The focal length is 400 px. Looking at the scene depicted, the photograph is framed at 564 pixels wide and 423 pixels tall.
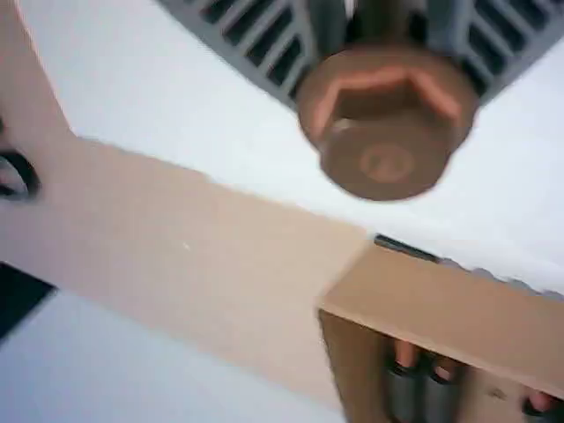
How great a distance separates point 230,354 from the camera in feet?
0.866

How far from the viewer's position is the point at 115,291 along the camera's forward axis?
0.249 m

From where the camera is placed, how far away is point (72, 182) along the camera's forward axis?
0.250 metres

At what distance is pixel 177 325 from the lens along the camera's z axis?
0.839ft

